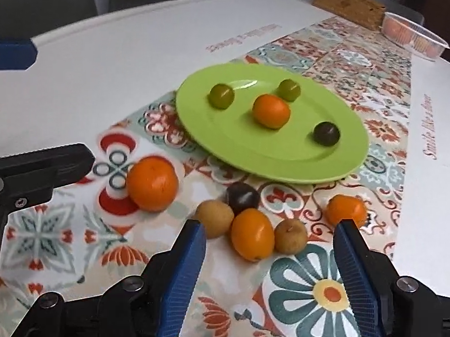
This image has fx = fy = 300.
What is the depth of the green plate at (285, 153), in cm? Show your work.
Real span ≈ 21.5 cm
Edge pixels: (177, 92), (366, 152)
Apparent span = sqrt((366 - 177)^2 + (152 - 92)^2) = 198 px
Depth = focal length * real span / apparent span = 300 * 21.5 / 198 = 32.6 cm
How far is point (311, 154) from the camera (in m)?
0.32
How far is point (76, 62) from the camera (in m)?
0.35
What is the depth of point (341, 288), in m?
0.21
